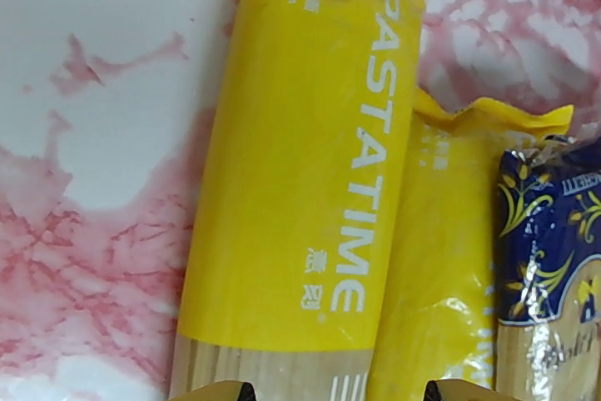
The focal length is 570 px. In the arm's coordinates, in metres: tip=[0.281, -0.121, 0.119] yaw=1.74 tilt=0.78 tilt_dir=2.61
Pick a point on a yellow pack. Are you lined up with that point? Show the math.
Yellow pack: at (314, 110)
Spot straight below the gripper: (135, 282)
Gap right in the image ≈ 0.057 m
Gap up in the image ≈ 0.062 m
Image right, in the arm's axes = (cos(yaw), sin(yaw)) = (cos(1.74), sin(1.74)) = (-0.168, 0.986)
Image up, in the arm's axes = (-sin(yaw), cos(yaw)) = (-0.986, -0.168)
Move = gap right · image right + gap up · image up = 0.057 · (-0.168, 0.986) + 0.062 · (-0.986, -0.168) = (-0.071, 0.046) m
Goal = tip + move = (0.281, -0.121) + (-0.071, 0.046) = (0.210, -0.075) m
Length of the move = √((-0.071)² + 0.046²) = 0.085 m
Lined up (within 0.02 m)? 0.085 ≥ 0.02, so no
